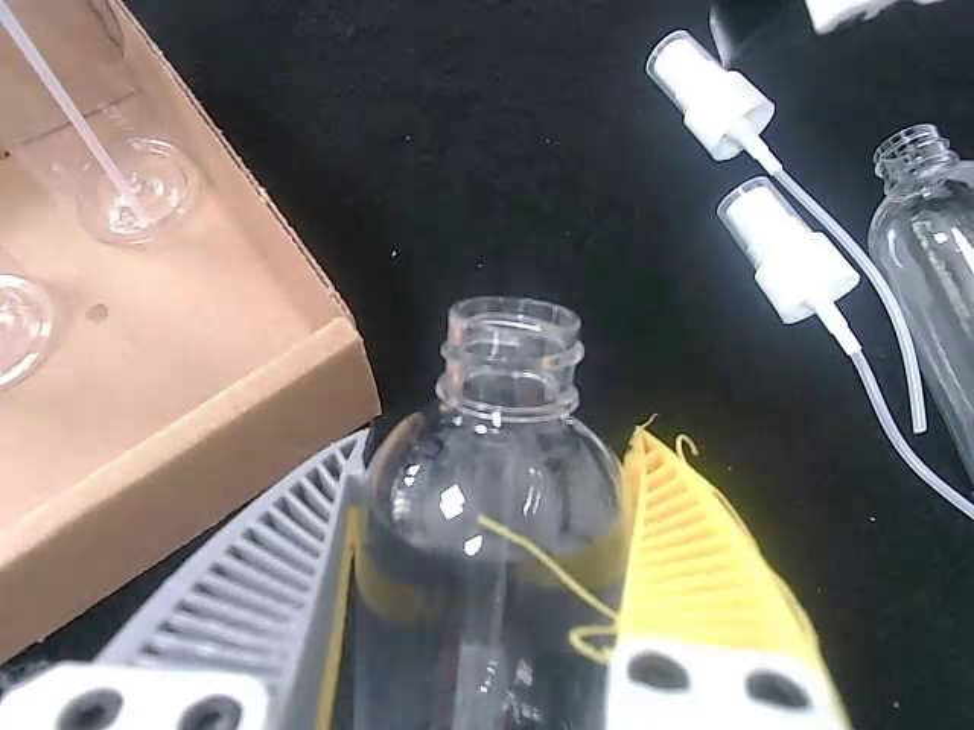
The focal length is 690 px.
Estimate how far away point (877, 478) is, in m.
0.20
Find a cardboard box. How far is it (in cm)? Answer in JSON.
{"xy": [207, 364], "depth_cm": 21.7}
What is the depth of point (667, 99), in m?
0.27
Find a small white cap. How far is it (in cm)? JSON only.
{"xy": [802, 274], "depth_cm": 21.1}
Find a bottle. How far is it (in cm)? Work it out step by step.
Pixel: (464, 619)
Edges: (366, 513), (621, 513)
Size in pixels = 621 - 366 = 255 px
Actual size: about 4.1 cm
Depth = focal length * actual size / size in pixels = 690 * 4.1 / 255 = 11.1 cm
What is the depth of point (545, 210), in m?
0.25
